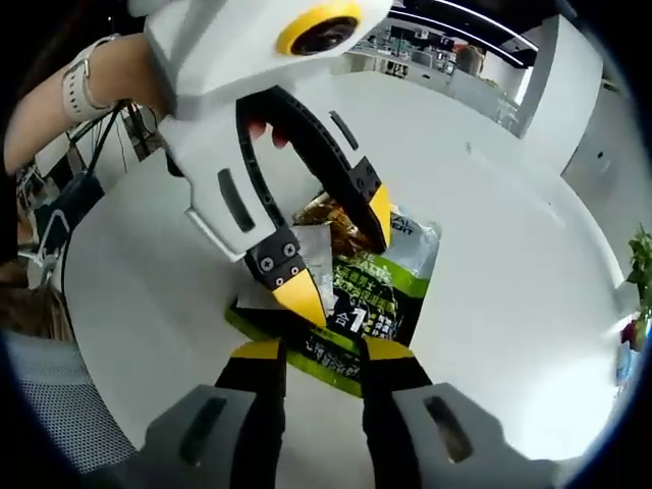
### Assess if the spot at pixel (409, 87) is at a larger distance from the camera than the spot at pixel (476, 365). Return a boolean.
true

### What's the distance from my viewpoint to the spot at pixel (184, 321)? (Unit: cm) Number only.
11.9

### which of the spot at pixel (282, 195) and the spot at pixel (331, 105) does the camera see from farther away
spot at pixel (282, 195)

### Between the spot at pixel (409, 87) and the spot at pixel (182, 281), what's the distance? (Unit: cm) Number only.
82.6

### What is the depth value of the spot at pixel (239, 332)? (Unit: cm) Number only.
12.0

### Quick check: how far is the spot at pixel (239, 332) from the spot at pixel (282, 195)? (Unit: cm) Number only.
12.3

